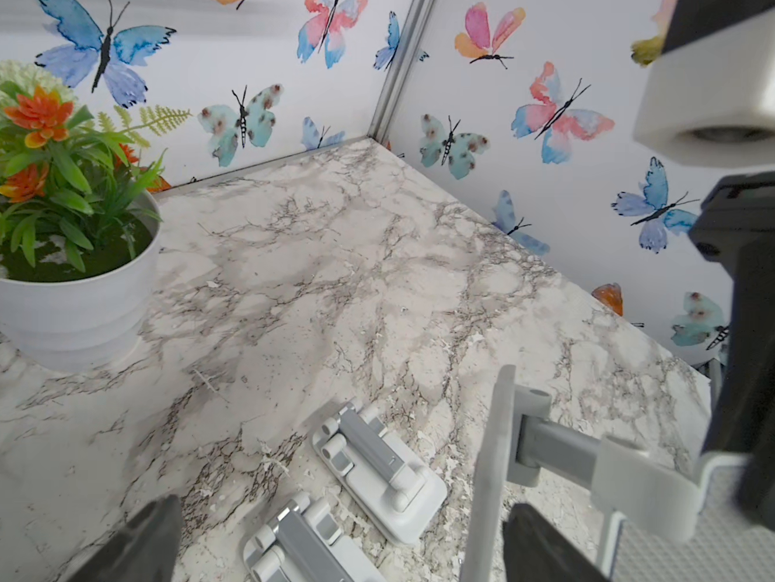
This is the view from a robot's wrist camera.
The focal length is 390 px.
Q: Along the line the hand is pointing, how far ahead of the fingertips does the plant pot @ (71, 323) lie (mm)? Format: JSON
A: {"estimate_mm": 164}
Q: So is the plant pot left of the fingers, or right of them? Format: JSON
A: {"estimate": "left"}
